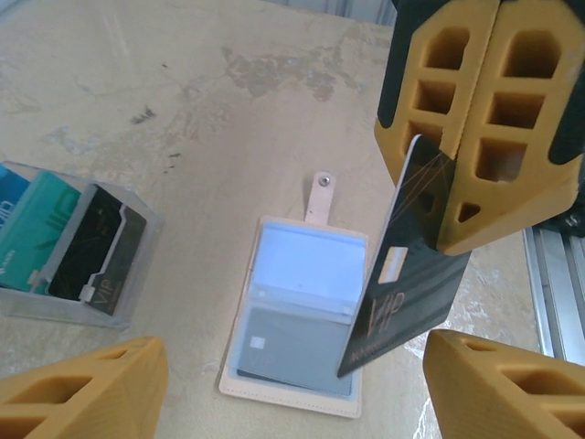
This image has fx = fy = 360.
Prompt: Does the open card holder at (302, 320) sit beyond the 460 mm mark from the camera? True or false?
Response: False.

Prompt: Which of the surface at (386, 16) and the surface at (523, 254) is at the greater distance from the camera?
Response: The surface at (386, 16).

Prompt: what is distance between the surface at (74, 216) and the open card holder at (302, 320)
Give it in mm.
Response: Approximately 197 mm.

